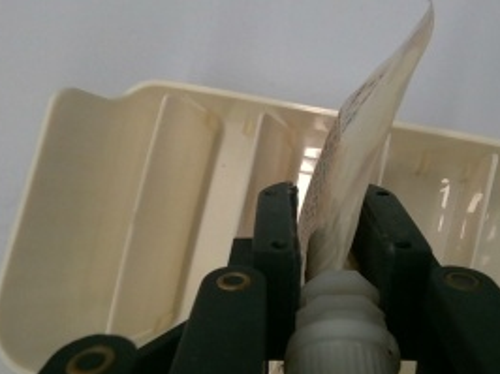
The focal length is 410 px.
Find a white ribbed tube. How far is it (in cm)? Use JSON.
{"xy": [343, 352], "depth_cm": 6.8}
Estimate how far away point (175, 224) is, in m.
0.23
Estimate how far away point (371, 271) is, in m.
0.09
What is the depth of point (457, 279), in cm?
7.5
